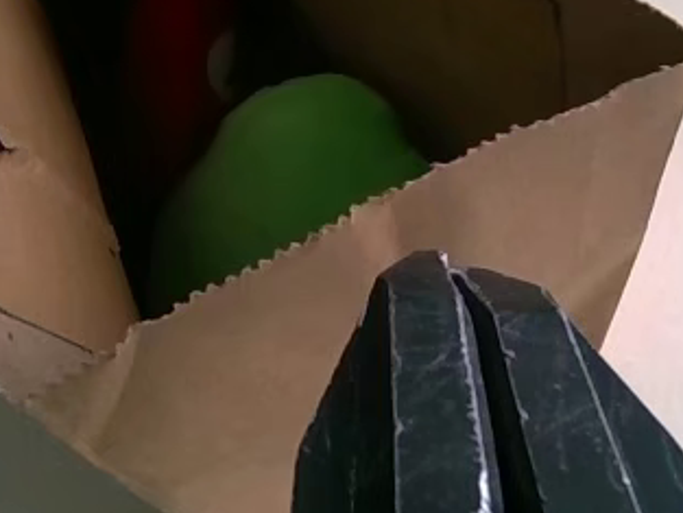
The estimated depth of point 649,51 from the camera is 0.114 meters.
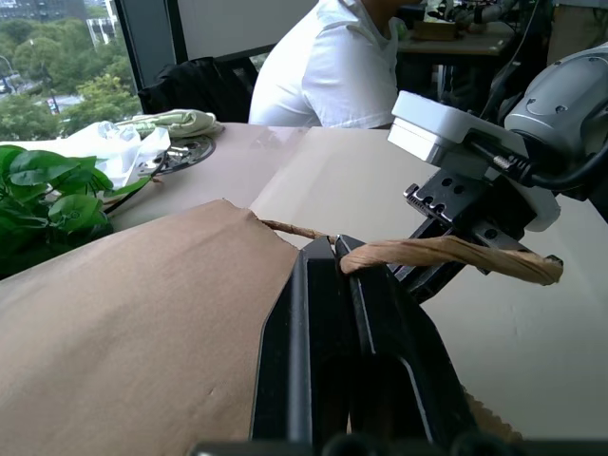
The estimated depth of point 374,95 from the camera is 0.738 meters.
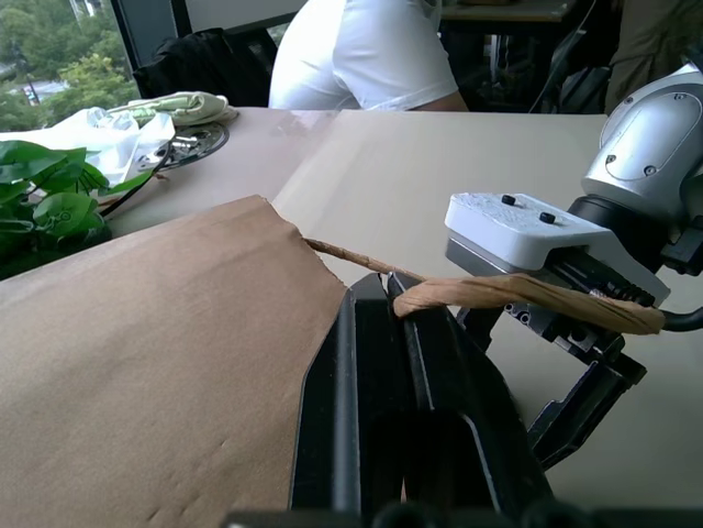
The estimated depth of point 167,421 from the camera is 0.116 meters.
